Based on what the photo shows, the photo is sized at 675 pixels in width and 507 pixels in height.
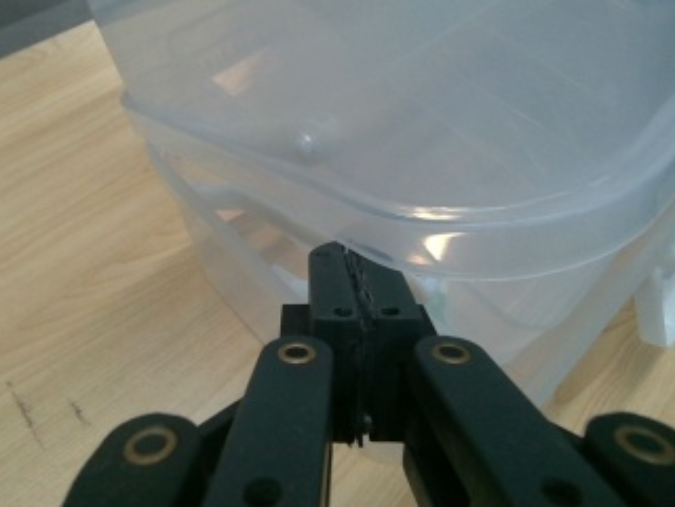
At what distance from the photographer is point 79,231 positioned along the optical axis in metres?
0.271

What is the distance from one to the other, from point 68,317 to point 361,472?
0.576 ft

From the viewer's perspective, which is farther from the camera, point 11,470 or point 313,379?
point 11,470

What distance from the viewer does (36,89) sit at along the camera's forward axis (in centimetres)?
33.2

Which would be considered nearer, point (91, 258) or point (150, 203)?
point (91, 258)

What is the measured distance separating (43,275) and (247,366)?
13.4 cm

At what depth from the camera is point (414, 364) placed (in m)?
0.074

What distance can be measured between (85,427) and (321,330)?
7.53 inches

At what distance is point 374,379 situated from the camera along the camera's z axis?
0.267 feet

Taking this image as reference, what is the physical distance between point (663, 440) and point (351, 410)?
0.044 metres

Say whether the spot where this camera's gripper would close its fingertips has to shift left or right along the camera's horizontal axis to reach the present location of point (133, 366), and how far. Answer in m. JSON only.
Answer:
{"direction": "left", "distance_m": 0.108}

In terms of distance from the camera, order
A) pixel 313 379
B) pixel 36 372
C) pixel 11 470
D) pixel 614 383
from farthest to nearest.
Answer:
pixel 614 383 > pixel 36 372 > pixel 11 470 > pixel 313 379

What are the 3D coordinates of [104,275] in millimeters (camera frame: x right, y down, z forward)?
(-137, 13, 257)

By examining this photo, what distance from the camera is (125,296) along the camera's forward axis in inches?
9.88

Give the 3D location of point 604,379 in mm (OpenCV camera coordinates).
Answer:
(142, 67, 256)

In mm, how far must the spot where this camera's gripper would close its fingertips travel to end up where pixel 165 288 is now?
176

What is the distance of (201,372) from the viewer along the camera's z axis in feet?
0.765

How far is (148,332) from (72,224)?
9.3 centimetres

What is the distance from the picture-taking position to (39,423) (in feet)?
0.690

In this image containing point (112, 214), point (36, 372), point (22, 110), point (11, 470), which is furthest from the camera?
point (22, 110)

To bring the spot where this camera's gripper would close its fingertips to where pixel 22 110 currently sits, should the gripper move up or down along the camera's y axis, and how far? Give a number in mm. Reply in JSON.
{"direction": "up", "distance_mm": 113}

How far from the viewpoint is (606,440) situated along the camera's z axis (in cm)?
6.0

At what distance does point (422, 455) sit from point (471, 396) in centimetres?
1.6

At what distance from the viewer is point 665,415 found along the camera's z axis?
250mm

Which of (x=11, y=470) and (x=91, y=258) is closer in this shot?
(x=11, y=470)

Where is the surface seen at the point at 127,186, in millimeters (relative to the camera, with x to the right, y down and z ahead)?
(-140, -44, 292)

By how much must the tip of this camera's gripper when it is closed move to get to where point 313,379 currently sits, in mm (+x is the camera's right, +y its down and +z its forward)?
(-4, 12, -45)
